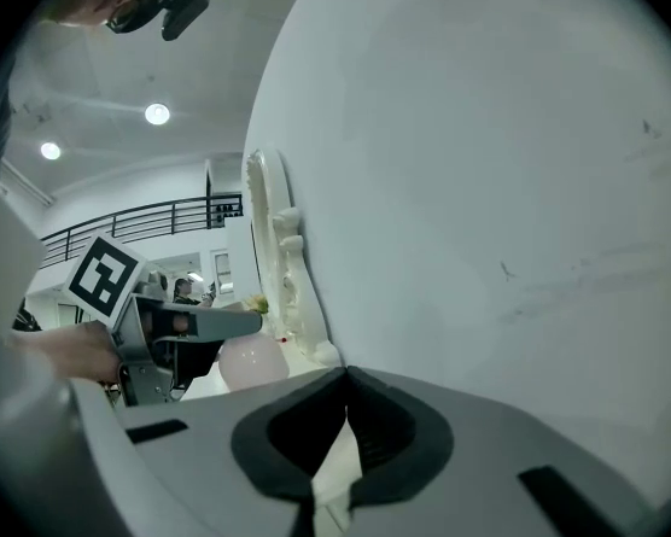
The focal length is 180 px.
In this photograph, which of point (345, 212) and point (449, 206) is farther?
point (345, 212)

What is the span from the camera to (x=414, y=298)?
0.158 meters

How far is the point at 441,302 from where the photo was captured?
0.437ft

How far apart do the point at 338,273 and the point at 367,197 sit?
0.413 feet

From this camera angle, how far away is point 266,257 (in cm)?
85.7

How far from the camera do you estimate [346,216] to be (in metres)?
0.242

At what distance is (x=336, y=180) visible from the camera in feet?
0.835

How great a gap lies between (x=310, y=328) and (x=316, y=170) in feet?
0.942

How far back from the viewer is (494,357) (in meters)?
0.093

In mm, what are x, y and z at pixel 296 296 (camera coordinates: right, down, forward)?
(-83, 58, 379)

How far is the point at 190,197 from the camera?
3559 millimetres

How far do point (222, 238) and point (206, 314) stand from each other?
12.110ft

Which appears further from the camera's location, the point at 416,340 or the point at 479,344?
the point at 416,340

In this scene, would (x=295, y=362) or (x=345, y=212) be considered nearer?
(x=345, y=212)

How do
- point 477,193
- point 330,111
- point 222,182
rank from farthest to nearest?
point 222,182 > point 330,111 > point 477,193

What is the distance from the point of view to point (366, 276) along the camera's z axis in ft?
0.727

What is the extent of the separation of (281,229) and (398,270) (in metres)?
0.297

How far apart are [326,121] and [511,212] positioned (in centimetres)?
29.7

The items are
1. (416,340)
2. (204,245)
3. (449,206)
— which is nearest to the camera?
(449,206)

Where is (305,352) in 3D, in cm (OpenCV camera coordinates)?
(-6.2, 17.3, 35.1)

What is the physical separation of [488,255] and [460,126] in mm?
95

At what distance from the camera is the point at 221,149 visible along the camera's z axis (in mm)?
3354

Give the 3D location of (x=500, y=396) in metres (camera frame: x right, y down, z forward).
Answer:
(0.120, 0.093, 0.085)
